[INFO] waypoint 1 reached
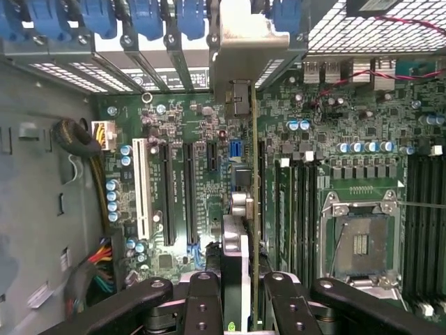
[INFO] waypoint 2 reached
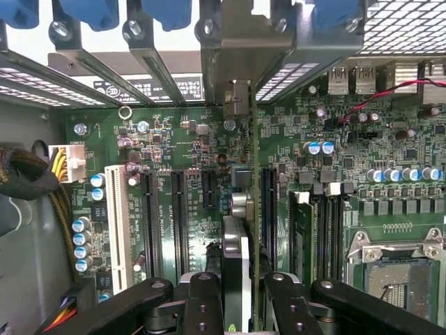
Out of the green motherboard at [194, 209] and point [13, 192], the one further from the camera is the green motherboard at [194, 209].
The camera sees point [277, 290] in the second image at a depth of 3.9 inches.
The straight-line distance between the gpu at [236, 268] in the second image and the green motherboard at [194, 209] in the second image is 3.2 inches.
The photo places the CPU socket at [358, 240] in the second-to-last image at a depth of 10.1 inches.
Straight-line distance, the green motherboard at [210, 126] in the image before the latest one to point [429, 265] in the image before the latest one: 9.7 inches.
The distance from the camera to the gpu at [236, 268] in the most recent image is 4.6 inches.
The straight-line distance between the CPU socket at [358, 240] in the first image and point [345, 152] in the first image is 3.4 inches.
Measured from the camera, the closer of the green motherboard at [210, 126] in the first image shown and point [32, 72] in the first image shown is point [32, 72] in the first image shown.
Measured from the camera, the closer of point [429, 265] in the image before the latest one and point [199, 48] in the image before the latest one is point [199, 48] in the image before the latest one.
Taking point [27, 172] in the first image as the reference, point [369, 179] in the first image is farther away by 3.9 inches.
